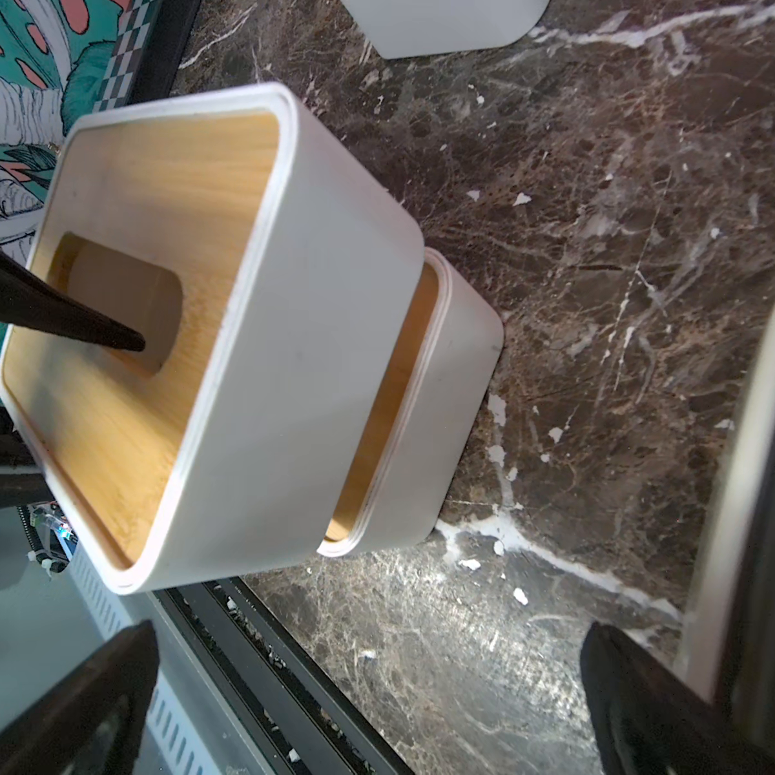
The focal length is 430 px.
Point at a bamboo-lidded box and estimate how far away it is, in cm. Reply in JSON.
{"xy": [222, 230], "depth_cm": 10.8}
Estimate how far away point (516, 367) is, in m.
0.204
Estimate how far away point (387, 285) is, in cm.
12.3
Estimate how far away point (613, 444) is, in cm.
17.5
